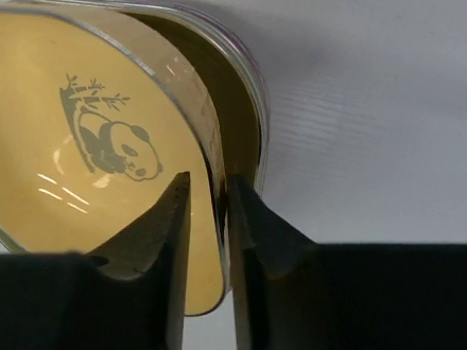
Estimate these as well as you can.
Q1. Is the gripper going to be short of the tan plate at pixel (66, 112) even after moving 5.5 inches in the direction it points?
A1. no

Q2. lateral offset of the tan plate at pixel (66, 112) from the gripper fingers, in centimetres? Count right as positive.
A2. -6.9

